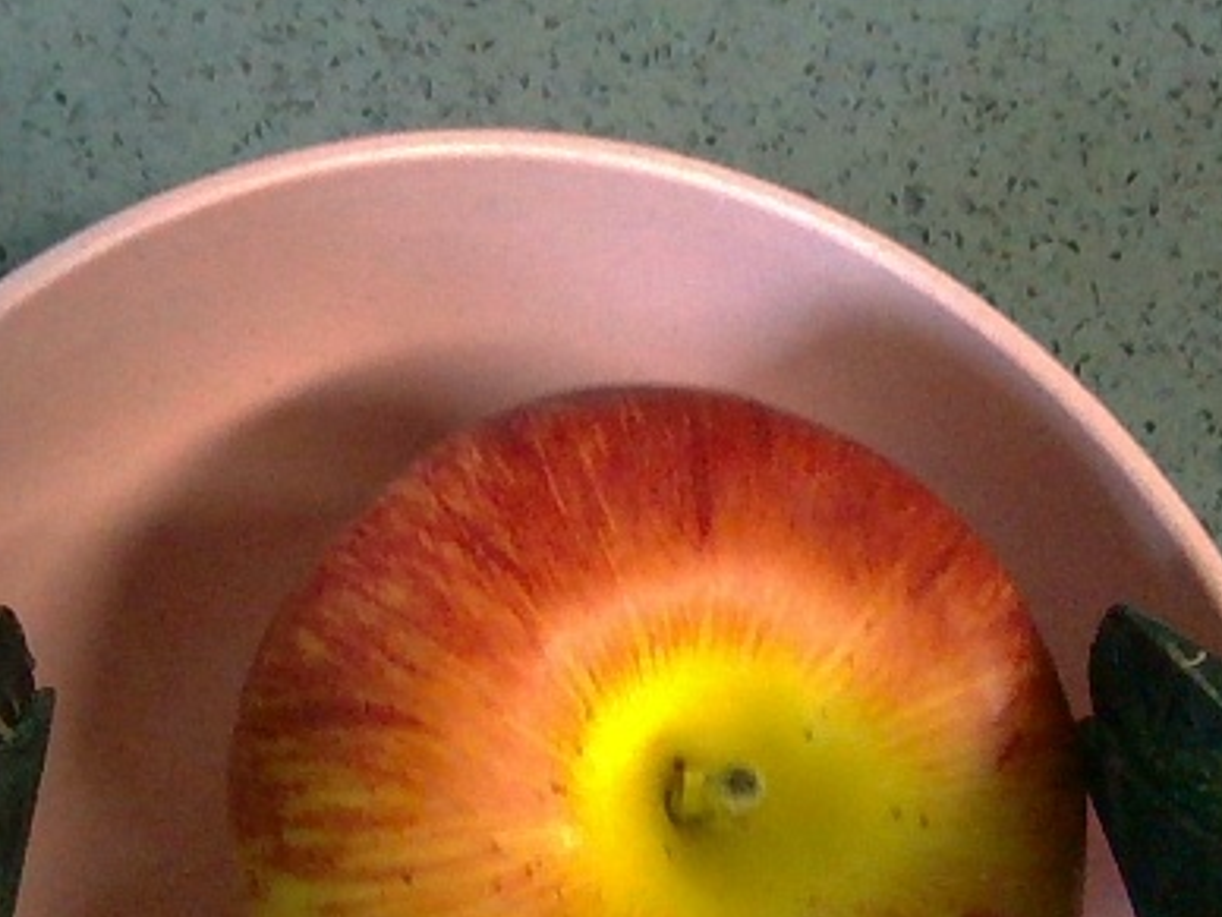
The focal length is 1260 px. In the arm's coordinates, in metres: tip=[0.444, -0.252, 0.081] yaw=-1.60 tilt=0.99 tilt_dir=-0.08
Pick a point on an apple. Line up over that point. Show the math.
Apple: at (662, 786)
Spot straight below the gripper: (534, 626)
Gap right in the picture ≈ 0.006 m
Gap up in the picture ≈ -0.014 m
Picture right, in the arm's axes = (cos(yaw), sin(yaw)) = (cos(-1.60), sin(-1.60)) = (-0.029, -1.000)
Picture up, in the arm's axes = (-sin(yaw), cos(yaw)) = (1.000, -0.029)
Move = gap right · picture right + gap up · picture up = 0.006 · (-0.029, -1.000) + (-0.014) · (1.000, -0.029) = (-0.014, -0.006) m
Goal = tip + move = (0.444, -0.252) + (-0.014, -0.006) = (0.430, -0.258) m
Length of the move = √((-0.014)² + (-0.006)²) = 0.015 m
Lined up already (within 0.02 m)? 0.015 < 0.02, so yes
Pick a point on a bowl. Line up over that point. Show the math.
Bowl: at (366, 313)
Spot straight below the gripper: (534, 626)
Gap right in the picture ≈ -0.014 m
Gap up in the picture ≈ 0.035 m
Picture right, in the arm's axes = (cos(yaw), sin(yaw)) = (cos(-1.60), sin(-1.60)) = (-0.029, -1.000)
Picture up, in the arm's axes = (-sin(yaw), cos(yaw)) = (1.000, -0.029)
Move = gap right · picture right + gap up · picture up = -0.014 · (-0.029, -1.000) + 0.035 · (1.000, -0.029) = (0.035, 0.013) m
Goal = tip + move = (0.444, -0.252) + (0.035, 0.013) = (0.479, -0.239) m
Length of the move = √(0.035² + 0.013²) = 0.037 m
Lined up already (within 0.02 m)? 0.037 ≥ 0.02, so no
